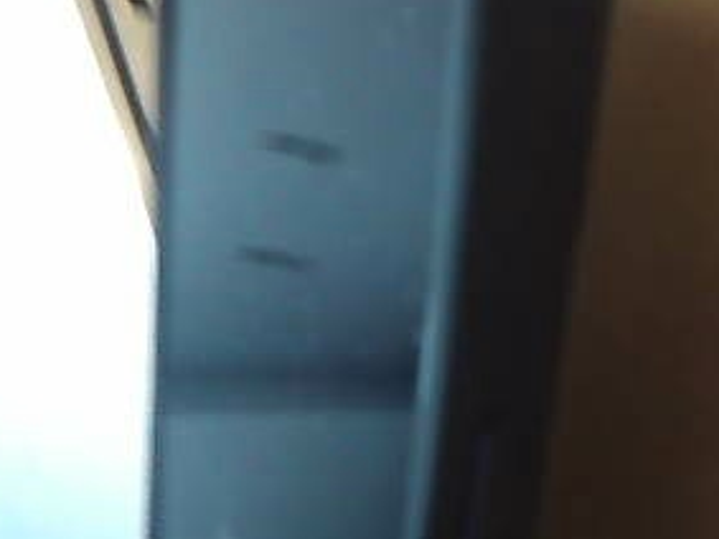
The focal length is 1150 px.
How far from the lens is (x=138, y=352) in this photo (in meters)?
0.181

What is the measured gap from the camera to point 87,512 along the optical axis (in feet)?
0.689

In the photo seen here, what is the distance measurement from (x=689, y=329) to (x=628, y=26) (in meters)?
0.031

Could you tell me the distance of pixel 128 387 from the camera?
0.186 meters

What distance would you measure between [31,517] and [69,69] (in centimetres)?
9.7

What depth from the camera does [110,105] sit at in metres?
0.185

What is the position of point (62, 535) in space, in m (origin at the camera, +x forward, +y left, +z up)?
(0.223, 0.056, -0.050)

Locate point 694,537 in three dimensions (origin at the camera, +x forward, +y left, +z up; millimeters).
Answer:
(110, -33, -27)

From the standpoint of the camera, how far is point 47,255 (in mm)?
214

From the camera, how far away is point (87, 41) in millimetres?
191

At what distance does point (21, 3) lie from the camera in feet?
0.689

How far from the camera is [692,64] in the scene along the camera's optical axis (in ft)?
0.355
